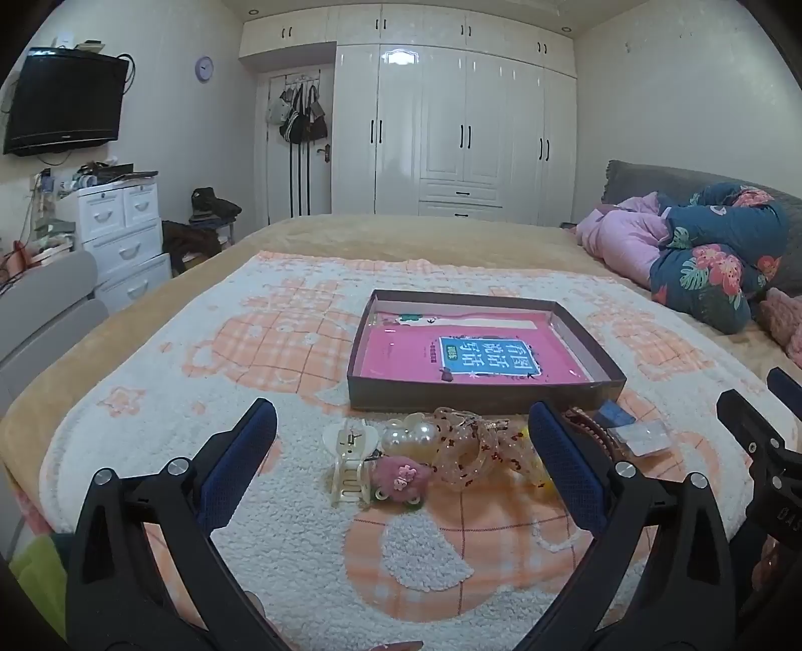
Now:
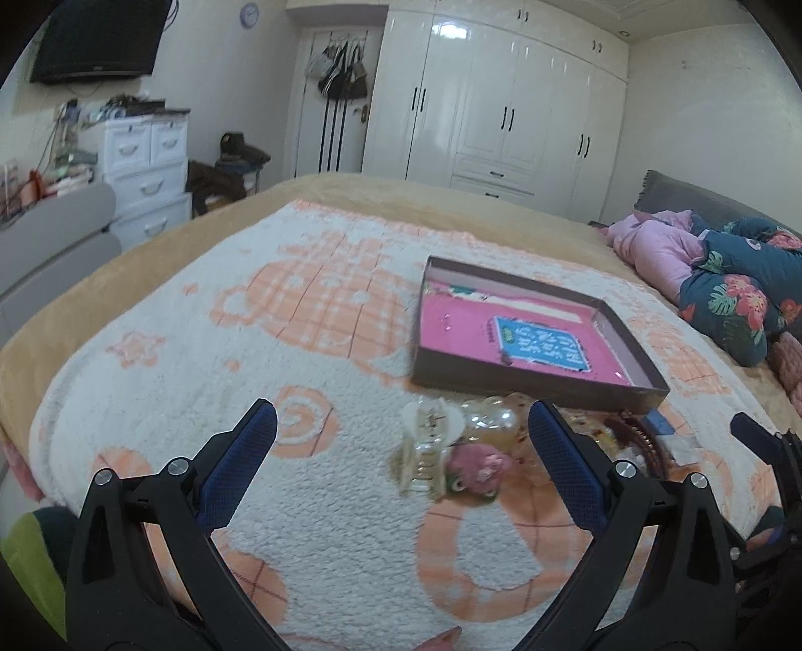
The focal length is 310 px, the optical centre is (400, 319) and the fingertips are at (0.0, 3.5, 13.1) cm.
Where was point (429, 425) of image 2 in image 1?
[347, 443]
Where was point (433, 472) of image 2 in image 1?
[359, 484]
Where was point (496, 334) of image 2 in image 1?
[439, 354]
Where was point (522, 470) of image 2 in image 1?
[440, 478]
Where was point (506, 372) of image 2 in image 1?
[446, 388]
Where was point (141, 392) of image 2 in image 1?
[126, 436]
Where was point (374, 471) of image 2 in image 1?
[309, 486]
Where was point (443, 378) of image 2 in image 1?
[382, 401]
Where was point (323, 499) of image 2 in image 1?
[266, 510]
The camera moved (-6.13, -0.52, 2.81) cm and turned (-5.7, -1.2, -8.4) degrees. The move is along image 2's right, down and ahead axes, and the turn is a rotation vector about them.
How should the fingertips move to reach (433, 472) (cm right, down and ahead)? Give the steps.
Match in image 1: (359, 484)
Lens distortion: too large to triangulate
Depth by eye: about 17.3 cm
Right of the camera: about 2.0 cm
Down from the camera: about 9.4 cm
From the fingertips = (right, down, depth) - fingertips = (2.0, 9.4, 17.3) - (0.0, 3.5, 13.1) = (2.0, 5.9, 4.2) cm
Is that point where the fingertips would close? no
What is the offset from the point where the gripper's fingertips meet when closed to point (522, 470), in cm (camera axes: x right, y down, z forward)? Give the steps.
Match in image 1: (440, 478)
Lens distortion: too large to triangulate
Depth by eye: about 18.5 cm
Right of the camera: about 8.5 cm
Down from the camera: about 10.6 cm
From the fingertips = (right, down, depth) - fingertips = (8.5, 10.6, 18.5) - (0.0, 3.5, 13.1) = (8.5, 7.1, 5.4) cm
Is that point where the fingertips would close? no
